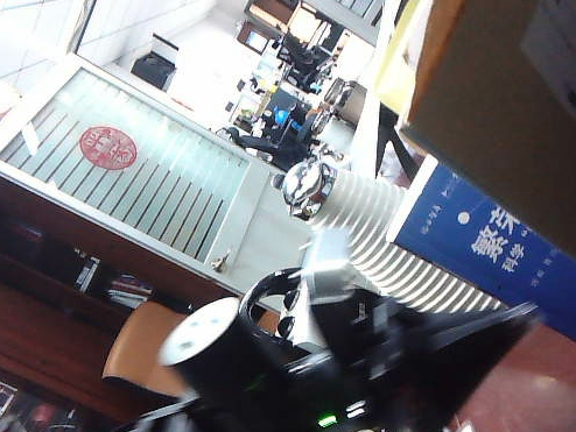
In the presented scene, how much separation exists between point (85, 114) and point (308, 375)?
91.77 inches

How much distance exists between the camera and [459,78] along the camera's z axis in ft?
0.51

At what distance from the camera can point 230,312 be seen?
353mm

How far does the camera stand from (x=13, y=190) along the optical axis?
7.863 ft

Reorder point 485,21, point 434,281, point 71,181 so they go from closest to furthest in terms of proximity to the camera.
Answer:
point 485,21 < point 434,281 < point 71,181

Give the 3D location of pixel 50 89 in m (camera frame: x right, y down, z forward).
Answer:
(-1.064, -0.569, 2.388)

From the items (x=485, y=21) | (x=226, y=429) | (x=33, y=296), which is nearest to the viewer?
(x=485, y=21)

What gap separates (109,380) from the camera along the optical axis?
8.276ft

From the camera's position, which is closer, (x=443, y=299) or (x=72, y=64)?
(x=443, y=299)

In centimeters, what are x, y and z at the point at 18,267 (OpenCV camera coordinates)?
(-136.3, 25.9, 265.9)

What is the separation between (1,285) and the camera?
2644 millimetres

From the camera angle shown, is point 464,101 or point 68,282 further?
point 68,282

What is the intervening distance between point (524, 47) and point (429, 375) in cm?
20.7

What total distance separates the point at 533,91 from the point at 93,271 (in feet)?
9.41

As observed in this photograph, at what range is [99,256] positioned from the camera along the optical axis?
2689 millimetres

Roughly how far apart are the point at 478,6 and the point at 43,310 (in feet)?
9.48

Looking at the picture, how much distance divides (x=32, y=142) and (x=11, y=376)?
3.502ft

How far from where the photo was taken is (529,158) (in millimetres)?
177

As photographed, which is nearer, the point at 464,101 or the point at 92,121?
the point at 464,101

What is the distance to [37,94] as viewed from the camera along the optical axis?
92.37 inches

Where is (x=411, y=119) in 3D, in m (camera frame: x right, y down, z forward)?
(0.034, -0.027, 0.149)

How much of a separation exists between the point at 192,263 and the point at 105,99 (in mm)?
873

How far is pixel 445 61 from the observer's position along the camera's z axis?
5.90 inches
